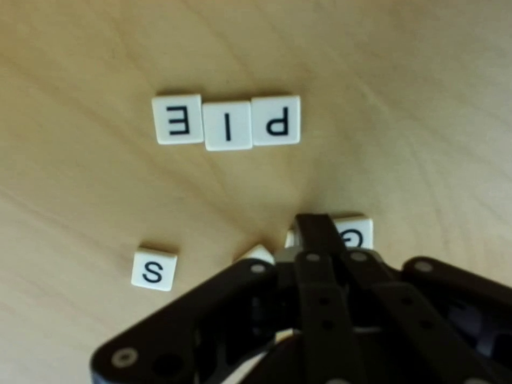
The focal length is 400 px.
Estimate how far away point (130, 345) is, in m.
0.089
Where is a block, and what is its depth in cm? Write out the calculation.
Pixel: (177, 115)
Edges: (154, 121), (201, 117)
Size in pixels = sqrt((201 - 154)**2 + (121 - 117)**2) = 47 px
Real size ~ 1.8 cm
Distance from the camera = focal length * real size / size in pixels = 400 * 1.8 / 47 = 15.3 cm
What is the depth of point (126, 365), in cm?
8.3
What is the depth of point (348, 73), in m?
0.150
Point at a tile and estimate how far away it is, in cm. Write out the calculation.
Pixel: (153, 263)
Edges: (133, 266), (174, 273)
Size in pixels = sqrt((174 - 133)**2 + (273 - 266)**2) = 42 px
Real size ~ 1.8 cm
Distance from the camera = focal length * real size / size in pixels = 400 * 1.8 / 42 = 17.1 cm
